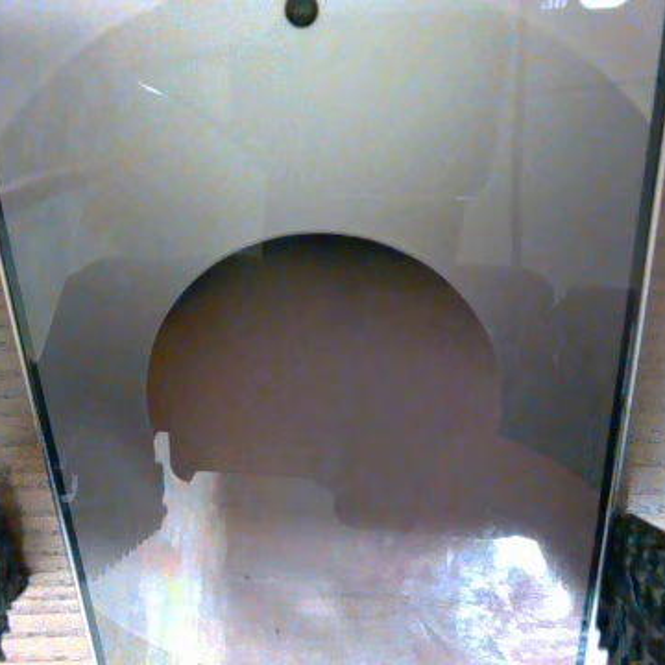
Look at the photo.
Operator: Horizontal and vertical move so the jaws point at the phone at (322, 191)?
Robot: 0.1cm to the right, 5.7cm up
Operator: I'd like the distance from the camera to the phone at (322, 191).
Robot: 6.9cm
